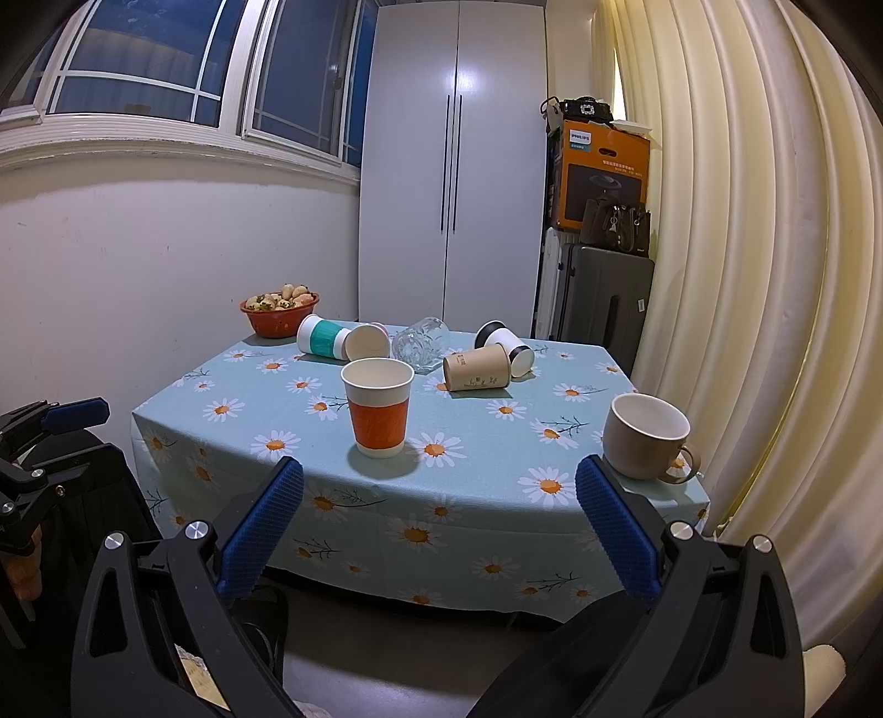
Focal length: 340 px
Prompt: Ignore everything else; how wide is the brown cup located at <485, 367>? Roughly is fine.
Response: about 57 millimetres

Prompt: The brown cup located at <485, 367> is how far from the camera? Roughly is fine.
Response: about 482 millimetres

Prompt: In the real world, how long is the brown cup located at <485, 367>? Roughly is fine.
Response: about 96 millimetres

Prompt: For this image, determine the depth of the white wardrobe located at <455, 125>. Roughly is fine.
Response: about 1474 millimetres

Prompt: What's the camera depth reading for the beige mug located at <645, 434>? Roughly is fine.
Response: about 286 millimetres

